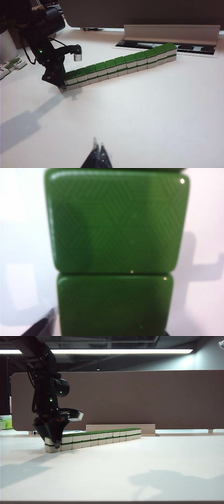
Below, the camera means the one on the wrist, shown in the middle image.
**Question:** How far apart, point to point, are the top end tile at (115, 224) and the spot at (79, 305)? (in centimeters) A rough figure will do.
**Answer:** 3 cm

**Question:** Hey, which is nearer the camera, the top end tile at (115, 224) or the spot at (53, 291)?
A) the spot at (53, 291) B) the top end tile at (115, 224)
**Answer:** B)

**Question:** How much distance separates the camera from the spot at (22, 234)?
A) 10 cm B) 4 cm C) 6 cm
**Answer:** A)

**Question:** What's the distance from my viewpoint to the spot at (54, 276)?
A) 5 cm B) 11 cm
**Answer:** B)

